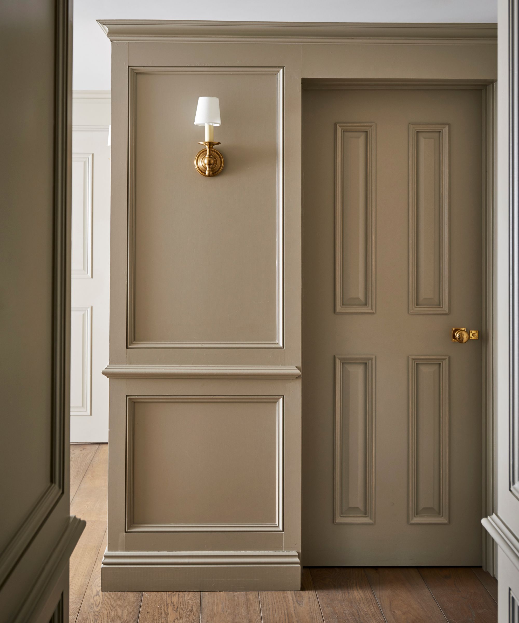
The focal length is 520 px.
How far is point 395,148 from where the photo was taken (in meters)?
2.33

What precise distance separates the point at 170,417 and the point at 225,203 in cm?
94

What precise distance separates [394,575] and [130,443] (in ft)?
4.30

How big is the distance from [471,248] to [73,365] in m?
3.02

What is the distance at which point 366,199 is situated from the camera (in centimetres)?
234

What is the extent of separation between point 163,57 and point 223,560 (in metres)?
2.13

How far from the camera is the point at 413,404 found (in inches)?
92.7

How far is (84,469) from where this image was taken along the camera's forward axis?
3.54 meters

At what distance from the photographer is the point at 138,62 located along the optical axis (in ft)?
7.09

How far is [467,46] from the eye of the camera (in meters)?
2.21

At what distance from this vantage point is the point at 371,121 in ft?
7.67

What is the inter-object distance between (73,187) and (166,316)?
2.25 meters

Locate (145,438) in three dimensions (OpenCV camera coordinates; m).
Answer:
(-0.49, 0.54, 2.22)

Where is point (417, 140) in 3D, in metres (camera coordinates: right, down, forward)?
(0.71, -0.77, 2.34)

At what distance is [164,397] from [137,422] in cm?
16

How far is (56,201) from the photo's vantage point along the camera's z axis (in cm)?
99

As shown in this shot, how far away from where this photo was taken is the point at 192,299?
87.1 inches

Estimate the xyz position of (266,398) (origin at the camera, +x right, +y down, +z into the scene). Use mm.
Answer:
(28, 372, 2221)
